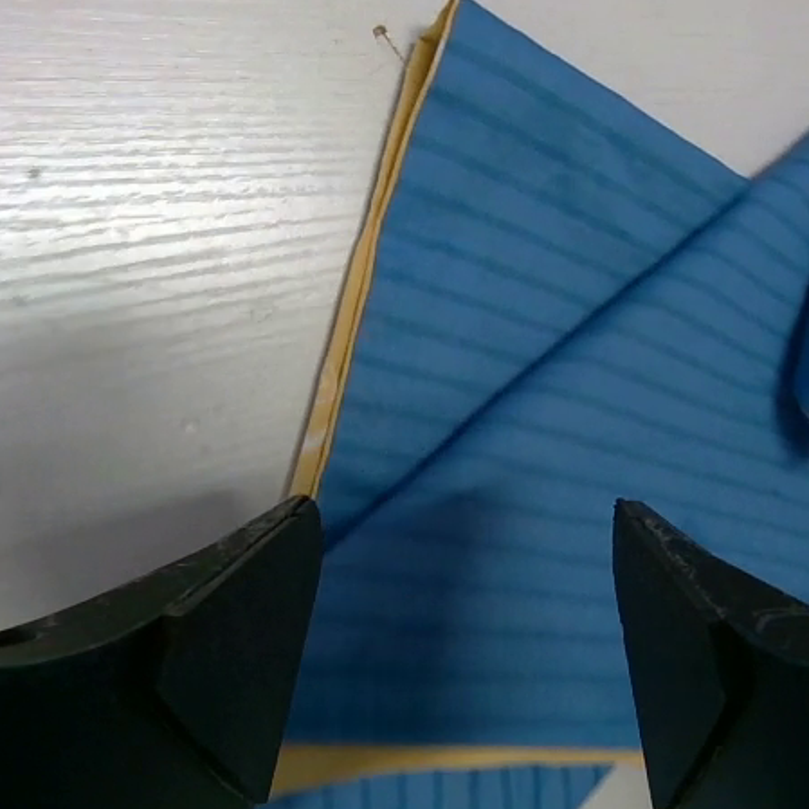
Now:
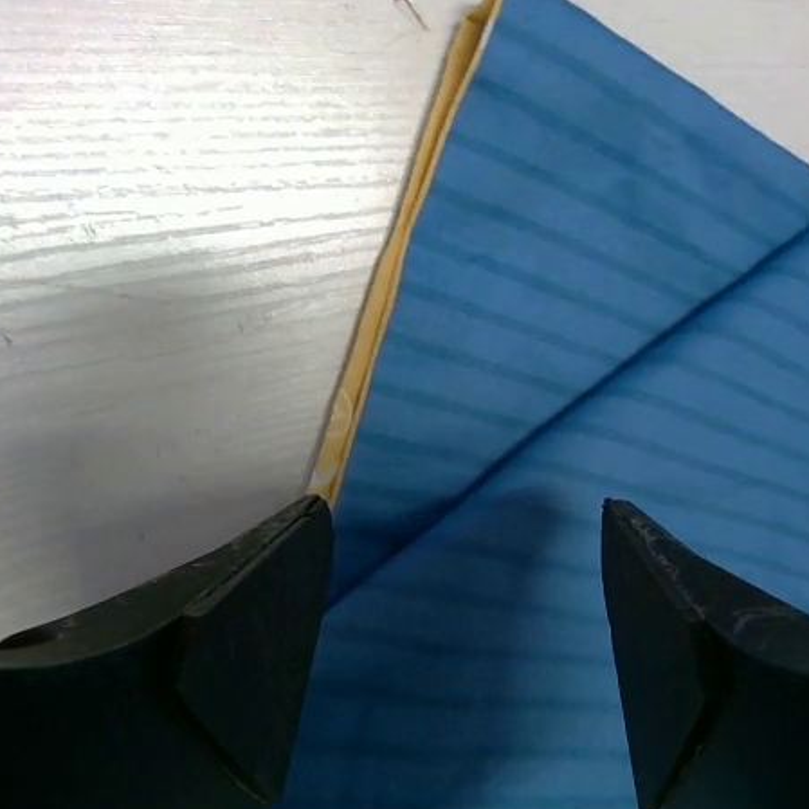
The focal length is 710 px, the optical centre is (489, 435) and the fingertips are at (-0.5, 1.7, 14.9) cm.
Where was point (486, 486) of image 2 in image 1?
[457, 443]
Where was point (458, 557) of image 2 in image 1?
[436, 508]
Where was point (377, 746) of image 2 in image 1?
[374, 672]
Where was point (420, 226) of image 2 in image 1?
[389, 217]
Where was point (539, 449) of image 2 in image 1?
[501, 409]
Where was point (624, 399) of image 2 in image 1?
[572, 363]
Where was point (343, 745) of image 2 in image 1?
[343, 668]
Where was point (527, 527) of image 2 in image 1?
[496, 479]
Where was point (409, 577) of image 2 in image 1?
[394, 526]
